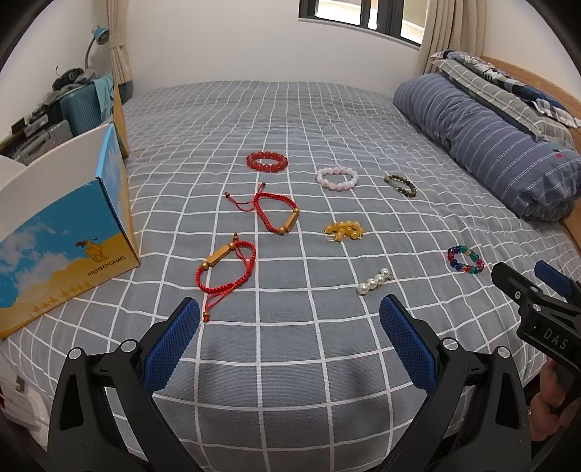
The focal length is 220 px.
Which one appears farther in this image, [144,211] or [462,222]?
[462,222]

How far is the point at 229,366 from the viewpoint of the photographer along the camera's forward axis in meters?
0.147

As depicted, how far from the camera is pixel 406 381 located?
13.8 cm

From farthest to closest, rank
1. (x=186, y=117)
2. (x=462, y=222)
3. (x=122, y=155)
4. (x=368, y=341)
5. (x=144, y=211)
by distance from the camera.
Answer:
(x=186, y=117)
(x=122, y=155)
(x=462, y=222)
(x=144, y=211)
(x=368, y=341)

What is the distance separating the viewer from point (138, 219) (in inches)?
10.16

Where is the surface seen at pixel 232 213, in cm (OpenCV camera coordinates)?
(-7.1, -3.1, 27.4)

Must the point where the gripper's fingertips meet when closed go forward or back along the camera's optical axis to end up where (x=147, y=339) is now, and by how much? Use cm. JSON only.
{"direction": "back", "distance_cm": 6.1}

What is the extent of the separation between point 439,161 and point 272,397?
0.707m

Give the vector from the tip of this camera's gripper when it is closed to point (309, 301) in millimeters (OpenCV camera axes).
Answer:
(19, 23, 68)

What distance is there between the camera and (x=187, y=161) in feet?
1.253

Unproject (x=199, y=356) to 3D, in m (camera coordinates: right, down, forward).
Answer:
(-0.071, 0.094, 0.150)

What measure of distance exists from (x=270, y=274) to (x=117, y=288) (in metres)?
0.173

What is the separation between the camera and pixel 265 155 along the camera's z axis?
410 mm

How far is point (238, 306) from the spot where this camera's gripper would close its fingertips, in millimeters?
79

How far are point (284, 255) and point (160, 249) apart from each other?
0.472ft

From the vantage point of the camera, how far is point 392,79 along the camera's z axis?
0.920 meters

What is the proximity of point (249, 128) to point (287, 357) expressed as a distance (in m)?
0.567

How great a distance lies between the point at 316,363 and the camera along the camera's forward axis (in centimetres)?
15.3

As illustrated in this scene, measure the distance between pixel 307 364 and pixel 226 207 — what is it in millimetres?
213

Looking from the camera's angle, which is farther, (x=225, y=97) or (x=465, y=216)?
(x=225, y=97)

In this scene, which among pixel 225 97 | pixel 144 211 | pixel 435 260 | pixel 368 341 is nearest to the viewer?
pixel 368 341

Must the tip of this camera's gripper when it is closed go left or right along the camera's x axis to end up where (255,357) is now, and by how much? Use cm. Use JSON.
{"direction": "left", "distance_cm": 2.6}

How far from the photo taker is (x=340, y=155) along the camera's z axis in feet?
1.474

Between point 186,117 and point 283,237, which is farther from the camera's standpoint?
point 186,117

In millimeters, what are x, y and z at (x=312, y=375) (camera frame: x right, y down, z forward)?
(18, 104, 146)

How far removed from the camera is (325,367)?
151 mm

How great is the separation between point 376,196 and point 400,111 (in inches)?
33.96
